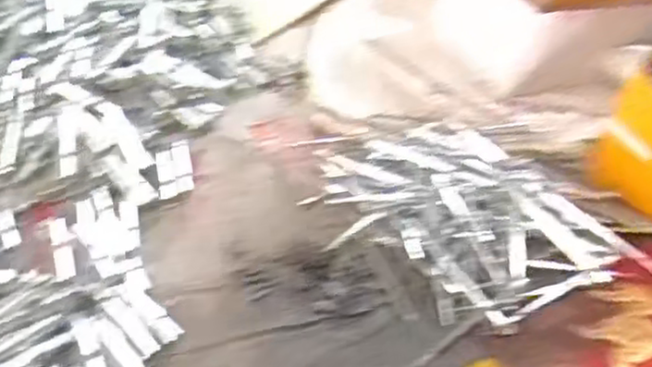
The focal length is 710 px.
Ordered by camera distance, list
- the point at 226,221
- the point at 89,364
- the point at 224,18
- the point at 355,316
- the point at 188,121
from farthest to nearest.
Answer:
1. the point at 224,18
2. the point at 188,121
3. the point at 226,221
4. the point at 355,316
5. the point at 89,364

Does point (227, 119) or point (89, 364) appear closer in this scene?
point (89, 364)

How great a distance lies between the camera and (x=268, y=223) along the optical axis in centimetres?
47.9

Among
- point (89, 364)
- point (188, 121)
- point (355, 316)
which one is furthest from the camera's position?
point (188, 121)

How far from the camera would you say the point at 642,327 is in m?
0.435

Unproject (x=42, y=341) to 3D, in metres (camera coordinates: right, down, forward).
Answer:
(-0.155, 0.087, 0.379)

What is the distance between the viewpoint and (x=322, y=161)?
1.715 feet

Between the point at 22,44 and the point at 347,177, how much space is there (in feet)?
0.962

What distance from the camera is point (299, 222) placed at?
0.479 m

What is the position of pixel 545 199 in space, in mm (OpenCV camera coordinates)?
(143, 10, 490)

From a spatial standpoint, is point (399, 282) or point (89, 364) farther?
point (399, 282)

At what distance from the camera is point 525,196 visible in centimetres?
49.0

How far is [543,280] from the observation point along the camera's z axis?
45.2 cm

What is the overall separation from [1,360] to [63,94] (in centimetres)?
22.7

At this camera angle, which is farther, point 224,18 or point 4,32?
point 224,18

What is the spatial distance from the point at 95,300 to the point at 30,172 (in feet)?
0.411

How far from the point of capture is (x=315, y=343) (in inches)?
16.05

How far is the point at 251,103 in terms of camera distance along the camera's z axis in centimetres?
57.9

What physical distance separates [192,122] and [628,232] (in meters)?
0.312

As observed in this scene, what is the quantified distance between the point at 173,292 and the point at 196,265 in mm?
26

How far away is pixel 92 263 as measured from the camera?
417 millimetres

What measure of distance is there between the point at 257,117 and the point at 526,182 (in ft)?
0.686

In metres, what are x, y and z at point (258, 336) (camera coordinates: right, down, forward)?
(-0.039, 0.087, 0.406)
